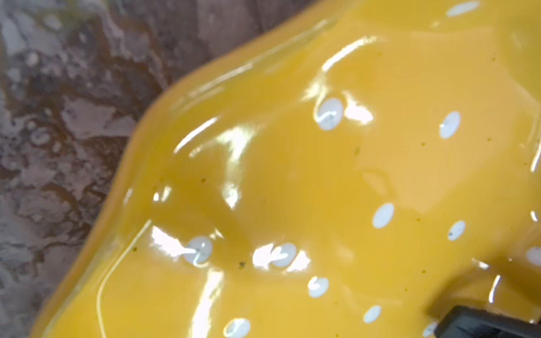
Out of the yellow white-dotted scalloped plate at 331,213 and the point at 191,249, closest to the camera is the point at 191,249.
The distance between the lens and the point at 445,174 is 14.3cm.
The depth of the point at 27,325 is 8.8cm.
The front-to-back separation from the point at 124,158 back to the point at 229,294 is 3.2cm.
